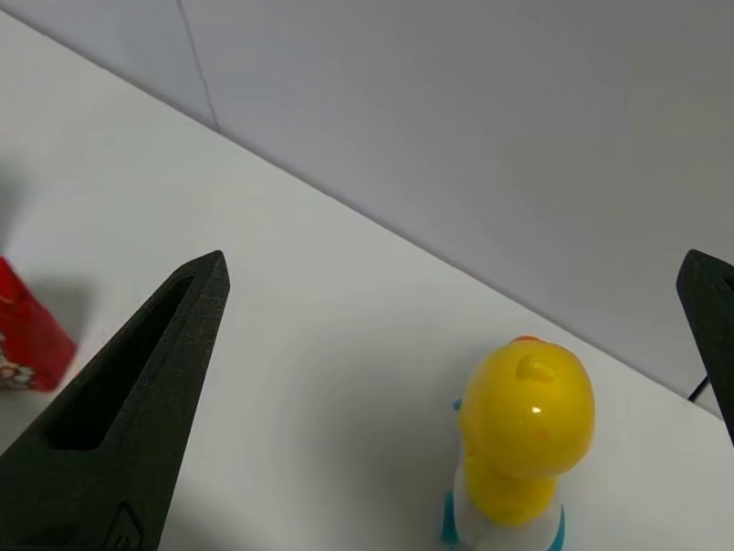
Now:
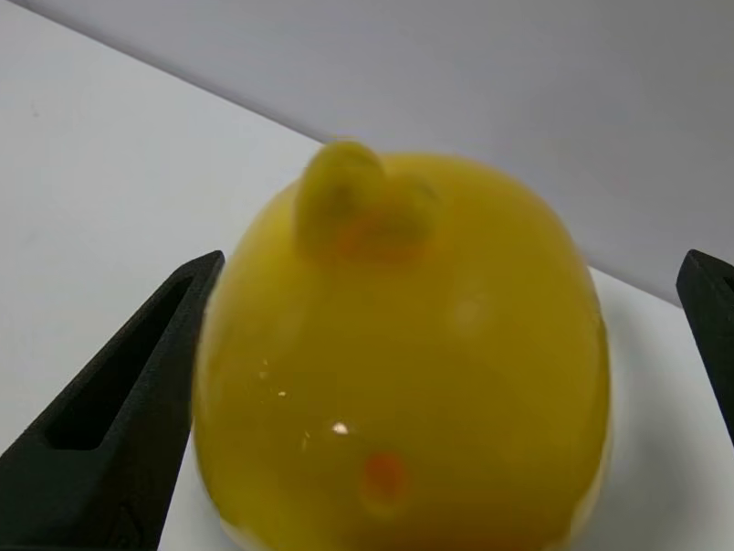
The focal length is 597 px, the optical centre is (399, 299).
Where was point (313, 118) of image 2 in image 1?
[411, 233]
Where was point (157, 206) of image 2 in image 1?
[316, 289]
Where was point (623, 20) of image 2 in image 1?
[602, 229]
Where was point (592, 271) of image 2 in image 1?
[582, 346]
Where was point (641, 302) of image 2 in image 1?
[609, 367]
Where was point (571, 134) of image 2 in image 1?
[573, 273]
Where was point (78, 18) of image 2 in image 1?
[244, 144]
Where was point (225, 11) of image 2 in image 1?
[362, 167]
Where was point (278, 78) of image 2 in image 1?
[391, 208]
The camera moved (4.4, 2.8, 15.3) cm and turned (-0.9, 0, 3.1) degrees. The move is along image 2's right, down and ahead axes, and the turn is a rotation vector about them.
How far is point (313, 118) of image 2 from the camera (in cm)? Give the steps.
Same point in image 1: (411, 233)
Lens distortion: small
Without the rotation = (411, 233) rotated by (0.9, 0, -3.1) degrees = (407, 223)
Disparity in y = 223 - 118 = 105 px
Pixels from centre = 223 - 299 = -76 px
Depth = (focal length · move down - pixels from centre · move ahead) / disparity = (597 · 2.8 - (-76) · 15.3) / 105 = (1671.6 - (-1162.8)) / 105 = 2834.4 / 105 = 27.0 cm
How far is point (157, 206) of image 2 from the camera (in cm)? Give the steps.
Same point in image 1: (316, 289)
Lens distortion: small
Without the rotation = (316, 289) rotated by (0.9, 0, -3.1) degrees = (315, 284)
Disparity in x = 315 - 157 = 158 px
Pixels from centre = 315 - 399 = -84 px
Depth = (focal length · move right - pixels from centre · move ahead) / disparity = (597 · 4.4 - (-84) · 15.3) / 158 = (2626.8 - (-1285.2)) / 158 = 3912 / 158 = 24.8 cm
